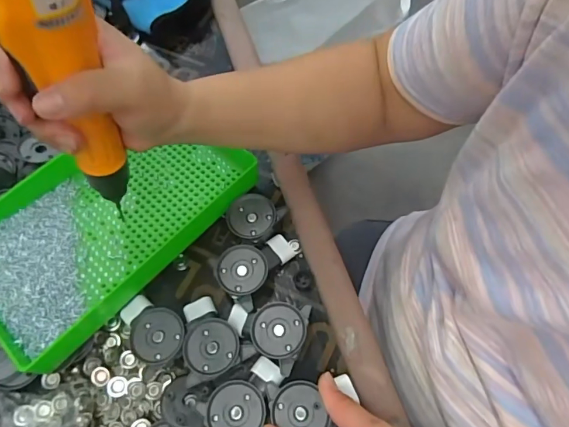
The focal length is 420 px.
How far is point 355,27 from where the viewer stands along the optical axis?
0.813 metres

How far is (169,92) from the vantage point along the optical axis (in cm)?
26.6

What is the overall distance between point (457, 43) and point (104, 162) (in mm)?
247

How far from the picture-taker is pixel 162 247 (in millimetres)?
369

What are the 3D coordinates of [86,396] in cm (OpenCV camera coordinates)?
(-15.4, 14.3, 33.0)

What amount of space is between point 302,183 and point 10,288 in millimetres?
262

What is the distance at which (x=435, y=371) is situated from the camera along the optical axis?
30.8 cm

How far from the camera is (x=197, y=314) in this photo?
1.151 ft

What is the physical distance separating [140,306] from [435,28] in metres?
0.313

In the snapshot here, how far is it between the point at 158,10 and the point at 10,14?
35.4 cm

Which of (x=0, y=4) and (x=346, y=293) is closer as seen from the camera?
(x=0, y=4)

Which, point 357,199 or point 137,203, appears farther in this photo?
point 357,199

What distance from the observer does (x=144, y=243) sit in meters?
0.374

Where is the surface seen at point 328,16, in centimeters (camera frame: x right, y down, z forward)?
(8.0, -35.6, 76.8)

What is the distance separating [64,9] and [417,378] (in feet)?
1.104

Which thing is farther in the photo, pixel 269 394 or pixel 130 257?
pixel 130 257

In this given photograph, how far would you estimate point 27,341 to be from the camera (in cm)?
32.6

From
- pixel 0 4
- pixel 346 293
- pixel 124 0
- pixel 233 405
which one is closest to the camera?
pixel 0 4

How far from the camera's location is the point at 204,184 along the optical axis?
0.400 meters

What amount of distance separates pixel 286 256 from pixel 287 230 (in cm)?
3.4

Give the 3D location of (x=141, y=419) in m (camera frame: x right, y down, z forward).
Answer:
(-0.110, 0.159, 0.324)

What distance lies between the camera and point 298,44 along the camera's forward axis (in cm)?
81.5

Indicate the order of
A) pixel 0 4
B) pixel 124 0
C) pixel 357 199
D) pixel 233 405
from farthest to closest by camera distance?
pixel 357 199 → pixel 124 0 → pixel 233 405 → pixel 0 4
